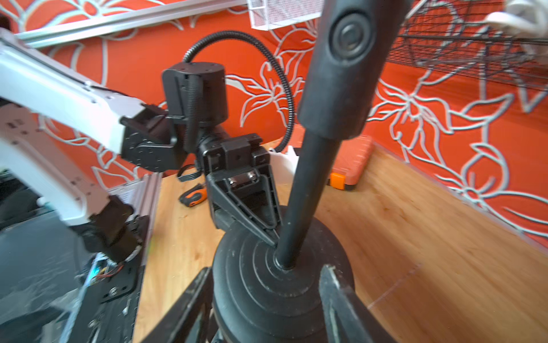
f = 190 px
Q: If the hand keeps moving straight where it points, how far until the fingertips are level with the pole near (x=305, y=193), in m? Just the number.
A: 0.017
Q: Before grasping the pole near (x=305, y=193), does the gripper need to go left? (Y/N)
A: N.
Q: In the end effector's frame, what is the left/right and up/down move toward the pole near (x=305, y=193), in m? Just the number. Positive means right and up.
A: (0.018, 0.035)
